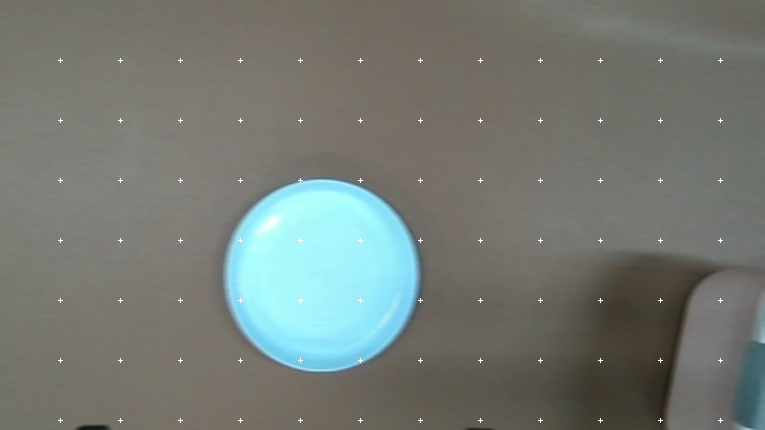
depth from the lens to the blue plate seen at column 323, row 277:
0.594 metres
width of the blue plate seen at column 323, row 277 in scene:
0.189 metres
